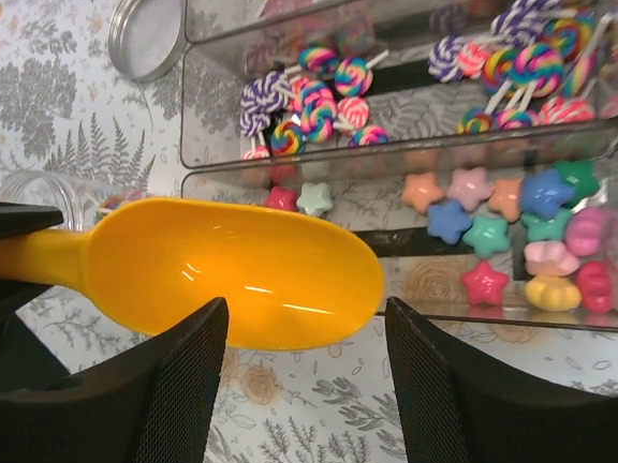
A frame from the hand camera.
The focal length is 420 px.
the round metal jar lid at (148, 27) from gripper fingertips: 334 millimetres.
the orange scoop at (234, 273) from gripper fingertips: 47 millimetres.
